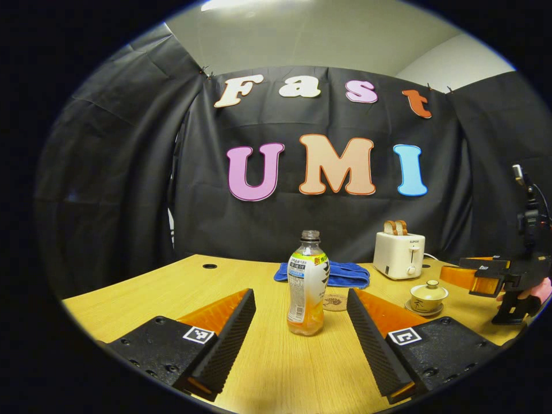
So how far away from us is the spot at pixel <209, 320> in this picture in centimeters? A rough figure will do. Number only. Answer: 9
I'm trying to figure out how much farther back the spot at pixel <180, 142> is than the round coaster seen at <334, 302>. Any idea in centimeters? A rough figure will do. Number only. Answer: 49
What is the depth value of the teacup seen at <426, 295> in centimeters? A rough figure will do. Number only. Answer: 20
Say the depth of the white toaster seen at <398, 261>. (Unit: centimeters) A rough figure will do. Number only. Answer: 42
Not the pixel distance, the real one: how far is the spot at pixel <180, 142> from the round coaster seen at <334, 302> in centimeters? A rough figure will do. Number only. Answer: 100
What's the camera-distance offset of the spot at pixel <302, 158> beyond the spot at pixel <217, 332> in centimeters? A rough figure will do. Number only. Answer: 68
